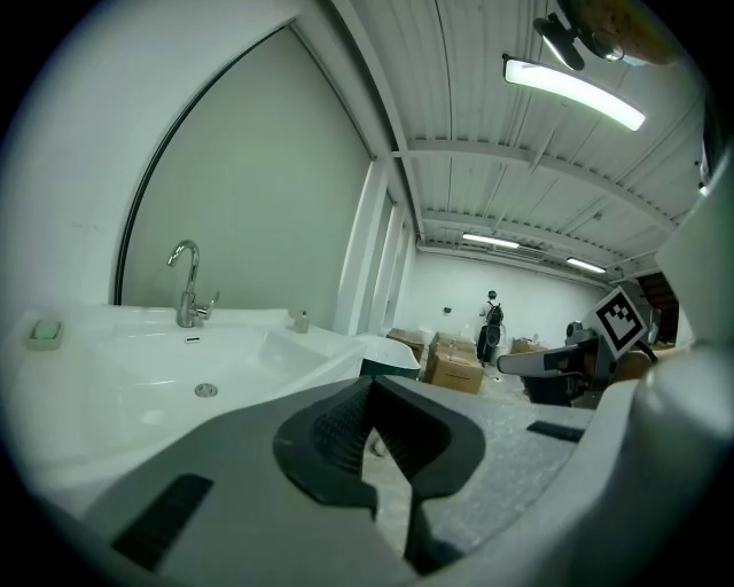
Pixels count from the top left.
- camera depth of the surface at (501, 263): 400.1 cm
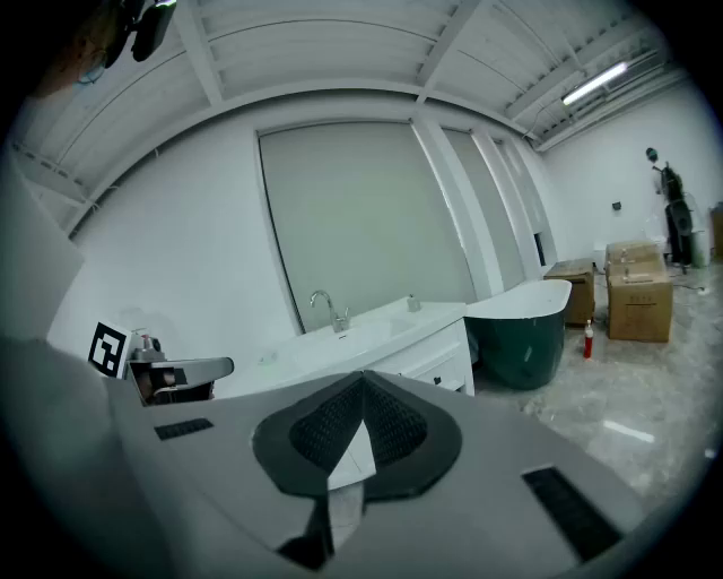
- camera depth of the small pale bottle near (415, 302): 93.6 cm
